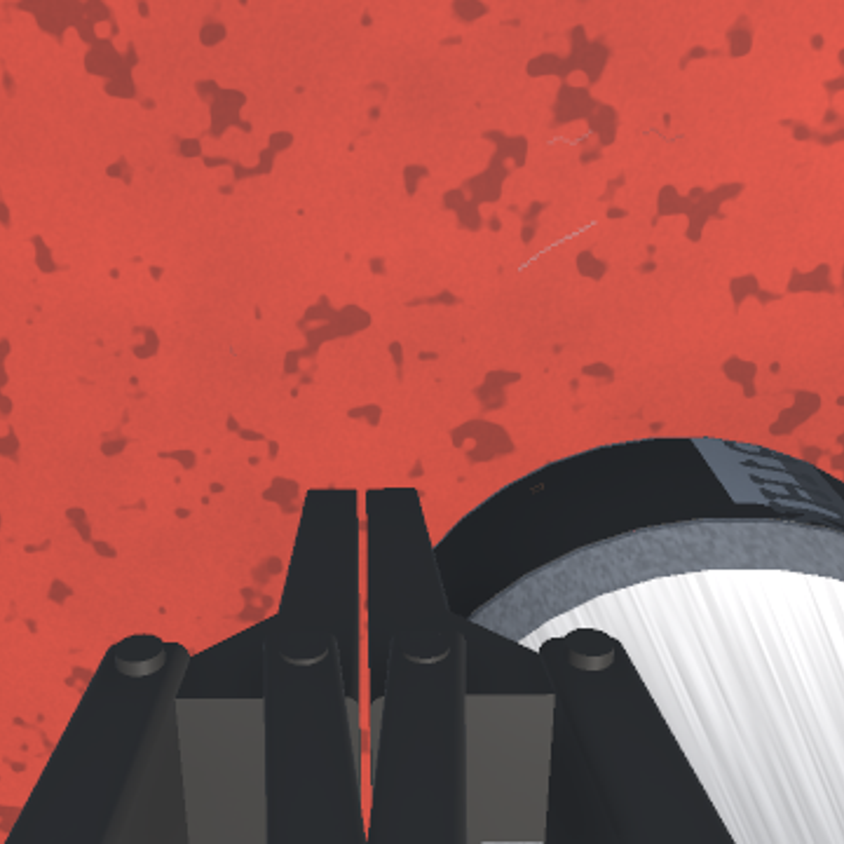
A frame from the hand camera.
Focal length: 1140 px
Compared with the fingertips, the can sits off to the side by 48 mm to the right.
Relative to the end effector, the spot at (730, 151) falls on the right.
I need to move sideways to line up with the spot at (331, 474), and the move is 4 mm to the left.
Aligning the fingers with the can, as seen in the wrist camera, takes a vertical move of 5 mm down.
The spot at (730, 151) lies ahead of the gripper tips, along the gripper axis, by 25 mm.
